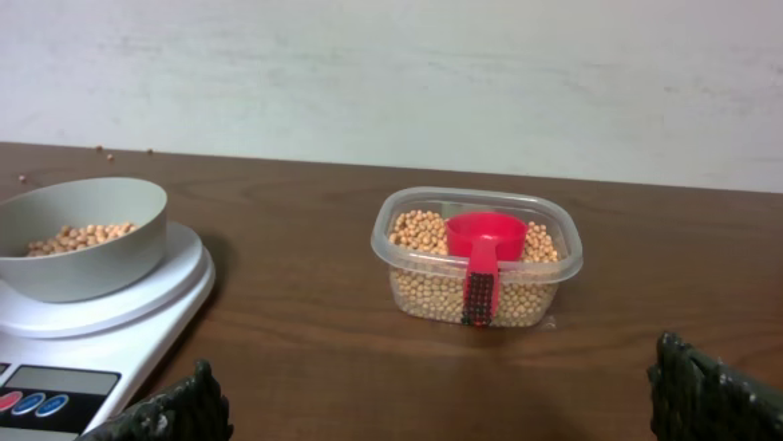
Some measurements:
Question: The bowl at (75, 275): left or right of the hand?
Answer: left

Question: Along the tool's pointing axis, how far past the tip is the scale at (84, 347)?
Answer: 15.5 centimeters

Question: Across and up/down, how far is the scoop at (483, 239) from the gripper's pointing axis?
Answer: 4.3 centimeters right, 6.4 centimeters down

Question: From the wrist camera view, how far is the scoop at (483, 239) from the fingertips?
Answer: 23.8 centimeters

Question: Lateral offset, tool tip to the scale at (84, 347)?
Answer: 22.5 centimeters left

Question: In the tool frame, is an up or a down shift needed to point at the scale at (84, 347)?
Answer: down

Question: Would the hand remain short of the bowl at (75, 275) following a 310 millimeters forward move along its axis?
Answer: no

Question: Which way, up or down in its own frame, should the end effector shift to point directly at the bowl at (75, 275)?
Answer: down

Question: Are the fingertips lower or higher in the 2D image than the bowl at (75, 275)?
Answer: lower

